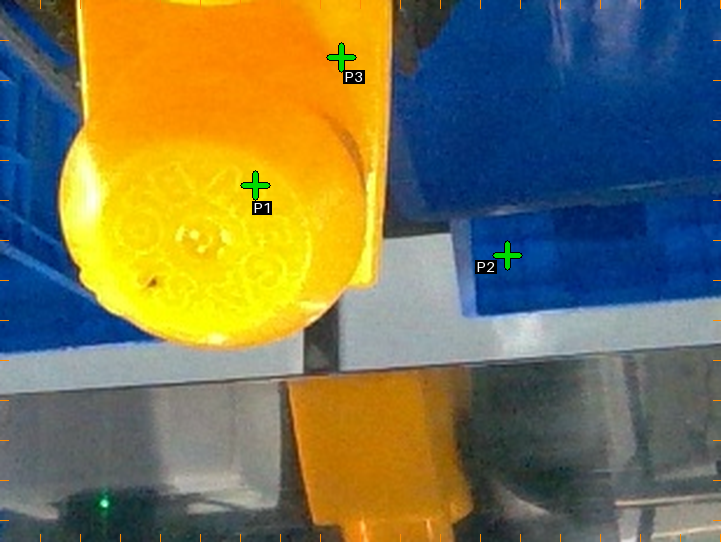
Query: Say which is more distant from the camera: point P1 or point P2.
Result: Point P2.
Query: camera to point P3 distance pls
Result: 7.9 cm.
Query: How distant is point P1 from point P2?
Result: 95.4 cm.
